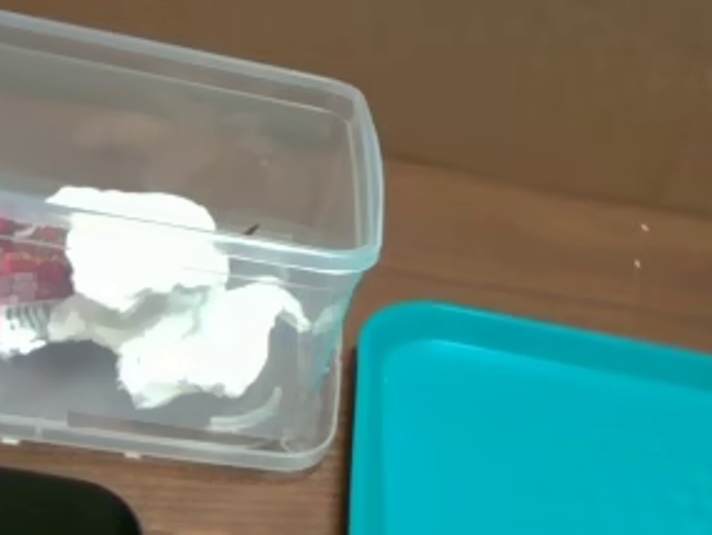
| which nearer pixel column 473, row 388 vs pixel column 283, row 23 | pixel column 473, row 388 |
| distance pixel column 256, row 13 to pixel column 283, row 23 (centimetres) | 2.0 |
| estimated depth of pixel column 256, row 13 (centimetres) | 56.2 |
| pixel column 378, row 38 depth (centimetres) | 57.5 |
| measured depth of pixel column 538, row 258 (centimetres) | 53.4 |
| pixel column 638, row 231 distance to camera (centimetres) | 61.0 |
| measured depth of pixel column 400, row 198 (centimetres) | 56.4 |
